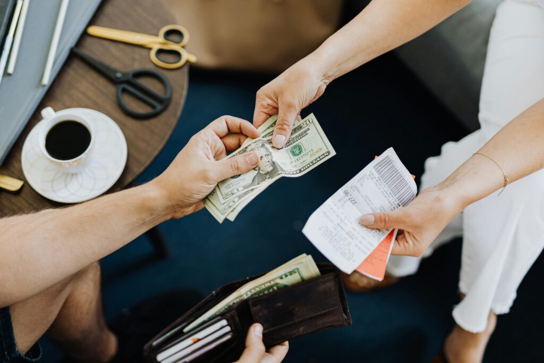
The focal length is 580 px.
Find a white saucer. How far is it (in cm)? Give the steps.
Pixel: (88, 177)
Edges: (28, 182), (126, 144)
Apparent size = sqrt((126 - 28)^2 + (182 - 144)^2) = 105 px
Actual size: about 12.9 cm
Distance from the camera = focal length * actual size / apparent size = 580 * 12.9 / 105 = 71.3 cm
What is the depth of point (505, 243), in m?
0.75
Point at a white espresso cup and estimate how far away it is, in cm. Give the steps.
Pixel: (50, 125)
Edges: (50, 107), (77, 172)
Apparent size = sqrt((77 - 50)^2 + (172 - 107)^2) = 70 px
Actual size: about 8.2 cm
Distance from the camera = focal length * actual size / apparent size = 580 * 8.2 / 70 = 67.9 cm
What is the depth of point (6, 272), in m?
0.65
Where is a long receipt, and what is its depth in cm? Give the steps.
Pixel: (357, 203)
Edges: (323, 254), (401, 162)
Apparent size = sqrt((401 - 323)^2 + (254 - 162)^2) = 121 px
Actual size: about 14.6 cm
Distance from the camera = focal length * actual size / apparent size = 580 * 14.6 / 121 = 70.0 cm
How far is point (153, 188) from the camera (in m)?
0.70
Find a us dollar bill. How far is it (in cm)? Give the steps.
Pixel: (264, 286)
Edges: (183, 330), (314, 261)
Apparent size = sqrt((314 - 183)^2 + (330 - 261)^2) = 148 px
Actual size: about 17.8 cm
Distance from the camera = focal length * actual size / apparent size = 580 * 17.8 / 148 = 69.8 cm
